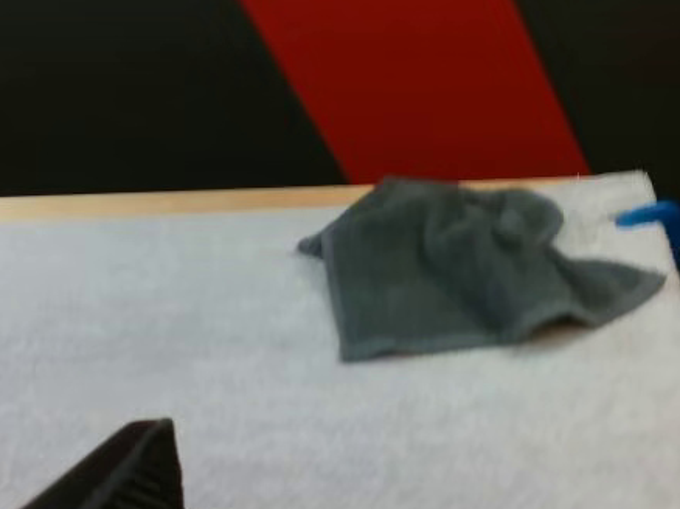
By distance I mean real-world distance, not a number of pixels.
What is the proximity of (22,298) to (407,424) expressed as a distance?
1.158 feet

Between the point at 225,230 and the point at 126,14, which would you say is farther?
the point at 126,14

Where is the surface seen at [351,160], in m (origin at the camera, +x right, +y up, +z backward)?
(0.013, 0.105, -1.062)

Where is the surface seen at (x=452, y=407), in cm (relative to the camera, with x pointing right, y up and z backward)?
(7.4, -10.1, -62.1)

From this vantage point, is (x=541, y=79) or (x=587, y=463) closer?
(x=587, y=463)

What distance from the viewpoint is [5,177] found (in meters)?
1.139

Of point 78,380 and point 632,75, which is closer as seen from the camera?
point 78,380

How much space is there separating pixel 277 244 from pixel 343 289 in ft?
0.325

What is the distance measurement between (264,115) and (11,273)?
13.67 inches

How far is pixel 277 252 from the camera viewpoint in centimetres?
79.5

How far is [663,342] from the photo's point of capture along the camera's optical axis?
25.44 inches

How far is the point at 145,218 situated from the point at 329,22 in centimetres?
28.4

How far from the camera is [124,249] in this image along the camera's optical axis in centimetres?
82.5

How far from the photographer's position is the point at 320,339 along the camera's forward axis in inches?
27.39

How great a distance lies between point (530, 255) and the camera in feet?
2.274

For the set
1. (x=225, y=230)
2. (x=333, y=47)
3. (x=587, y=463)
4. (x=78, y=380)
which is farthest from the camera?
(x=333, y=47)

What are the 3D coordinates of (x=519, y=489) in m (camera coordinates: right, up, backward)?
(0.107, -0.141, -0.558)

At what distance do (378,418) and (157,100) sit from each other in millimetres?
564

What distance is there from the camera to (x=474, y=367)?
2.131 feet

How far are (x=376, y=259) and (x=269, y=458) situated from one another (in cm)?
20.4

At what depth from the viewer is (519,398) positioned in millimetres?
620

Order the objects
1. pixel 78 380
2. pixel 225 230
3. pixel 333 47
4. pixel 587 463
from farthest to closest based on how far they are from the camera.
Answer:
pixel 333 47 → pixel 225 230 → pixel 78 380 → pixel 587 463

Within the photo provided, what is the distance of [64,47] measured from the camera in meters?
1.039
